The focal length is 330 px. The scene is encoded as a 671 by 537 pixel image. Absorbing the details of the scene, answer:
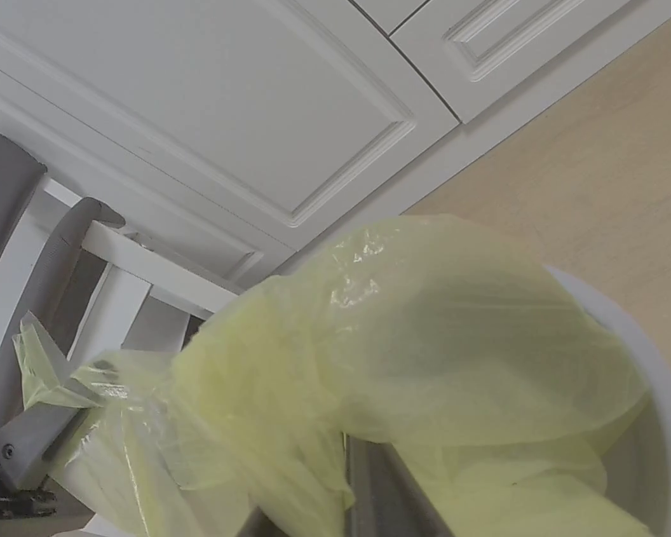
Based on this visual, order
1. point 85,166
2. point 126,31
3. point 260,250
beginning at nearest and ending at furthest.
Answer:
point 126,31 → point 85,166 → point 260,250

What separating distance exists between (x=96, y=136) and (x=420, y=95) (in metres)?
0.528

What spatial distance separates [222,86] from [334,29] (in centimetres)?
17.5

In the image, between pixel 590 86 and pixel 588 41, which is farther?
pixel 590 86

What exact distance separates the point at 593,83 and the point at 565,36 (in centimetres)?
9.9

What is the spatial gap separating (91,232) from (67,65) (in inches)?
14.21

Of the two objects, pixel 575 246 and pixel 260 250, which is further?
pixel 260 250

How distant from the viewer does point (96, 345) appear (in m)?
0.242

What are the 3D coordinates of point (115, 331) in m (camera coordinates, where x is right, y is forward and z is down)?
(-0.187, 0.248, 0.055)

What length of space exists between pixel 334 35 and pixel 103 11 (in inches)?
12.67

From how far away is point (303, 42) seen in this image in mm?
376

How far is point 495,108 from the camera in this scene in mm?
449

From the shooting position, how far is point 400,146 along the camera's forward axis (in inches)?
19.70

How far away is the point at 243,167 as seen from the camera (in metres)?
0.525

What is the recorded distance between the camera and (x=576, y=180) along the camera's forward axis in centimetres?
36.9

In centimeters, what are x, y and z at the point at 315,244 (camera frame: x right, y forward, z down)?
(-4.0, 67.3, -4.9)

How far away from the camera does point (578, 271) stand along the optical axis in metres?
0.328

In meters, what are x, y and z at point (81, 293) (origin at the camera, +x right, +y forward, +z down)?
(-0.219, 0.242, 0.023)

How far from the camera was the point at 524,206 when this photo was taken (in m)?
0.421

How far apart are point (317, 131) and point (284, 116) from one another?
0.056m

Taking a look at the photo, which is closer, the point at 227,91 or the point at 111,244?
the point at 111,244

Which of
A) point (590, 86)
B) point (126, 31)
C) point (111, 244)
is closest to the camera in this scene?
point (111, 244)

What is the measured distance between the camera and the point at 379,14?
13.70 inches
